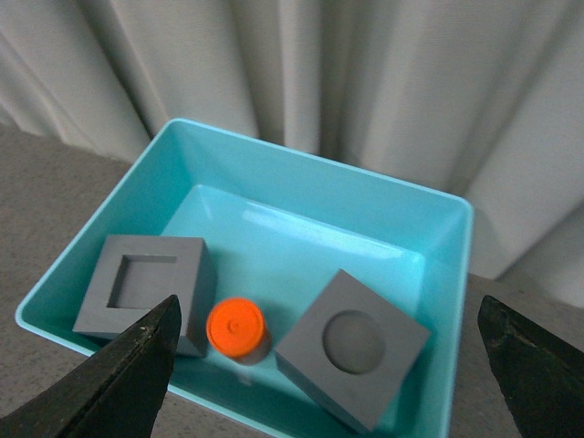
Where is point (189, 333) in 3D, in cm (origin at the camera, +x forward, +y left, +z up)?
(29.3, 8.3, -8.9)

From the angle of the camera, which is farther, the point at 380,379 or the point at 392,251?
the point at 392,251

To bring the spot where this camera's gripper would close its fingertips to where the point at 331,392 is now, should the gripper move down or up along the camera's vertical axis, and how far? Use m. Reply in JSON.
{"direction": "down", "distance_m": 0.100}

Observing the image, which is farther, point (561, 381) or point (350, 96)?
point (350, 96)

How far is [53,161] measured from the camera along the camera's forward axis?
1.616 feet

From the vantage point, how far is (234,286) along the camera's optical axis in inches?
15.35

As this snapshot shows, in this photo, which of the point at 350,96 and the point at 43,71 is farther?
the point at 43,71

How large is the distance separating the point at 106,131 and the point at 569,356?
0.463m

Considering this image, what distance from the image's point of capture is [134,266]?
0.328m

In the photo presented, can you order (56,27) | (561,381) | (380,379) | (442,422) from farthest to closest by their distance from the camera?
1. (56,27)
2. (380,379)
3. (442,422)
4. (561,381)

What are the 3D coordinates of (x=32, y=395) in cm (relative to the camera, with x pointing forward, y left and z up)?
(33.5, 24.2, -16.1)

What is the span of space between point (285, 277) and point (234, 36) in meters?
0.238

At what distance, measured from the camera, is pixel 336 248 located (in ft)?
1.364

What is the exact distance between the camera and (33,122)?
1.688 ft

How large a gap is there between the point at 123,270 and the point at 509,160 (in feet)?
1.110

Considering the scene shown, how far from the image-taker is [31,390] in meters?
0.338

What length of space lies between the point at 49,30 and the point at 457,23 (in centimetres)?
33.8

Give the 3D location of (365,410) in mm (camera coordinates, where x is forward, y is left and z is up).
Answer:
(255, -52, -132)

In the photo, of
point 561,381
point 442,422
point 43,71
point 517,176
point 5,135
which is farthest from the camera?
point 5,135

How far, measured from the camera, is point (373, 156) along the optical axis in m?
0.345

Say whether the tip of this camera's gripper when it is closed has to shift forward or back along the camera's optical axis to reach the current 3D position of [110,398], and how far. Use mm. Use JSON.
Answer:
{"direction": "back", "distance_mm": 34}

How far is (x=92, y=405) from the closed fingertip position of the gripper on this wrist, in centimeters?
5.8

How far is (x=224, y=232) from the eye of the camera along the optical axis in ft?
1.404

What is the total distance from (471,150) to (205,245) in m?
0.256

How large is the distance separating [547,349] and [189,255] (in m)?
0.286

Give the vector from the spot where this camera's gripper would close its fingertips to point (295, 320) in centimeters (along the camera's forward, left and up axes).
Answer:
(26.7, 0.5, -7.6)

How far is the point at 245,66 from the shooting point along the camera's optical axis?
0.327 meters
